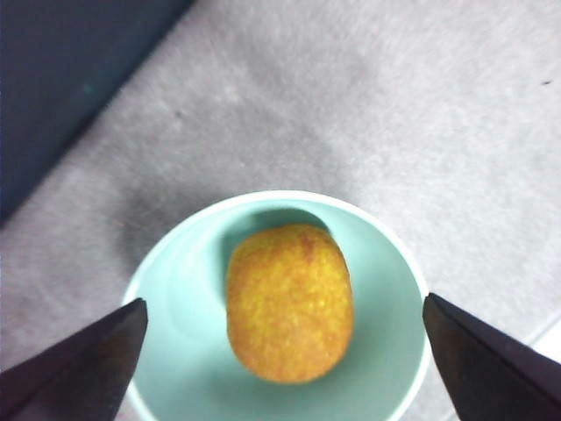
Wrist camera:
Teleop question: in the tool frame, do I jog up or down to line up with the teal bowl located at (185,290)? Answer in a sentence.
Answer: It's down.
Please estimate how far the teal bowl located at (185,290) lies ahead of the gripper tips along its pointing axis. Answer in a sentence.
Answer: That'd be 0.057 metres.
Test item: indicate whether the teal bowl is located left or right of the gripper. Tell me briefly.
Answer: Going by the photo, left.
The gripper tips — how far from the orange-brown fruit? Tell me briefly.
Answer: 0.037 metres, roughly.
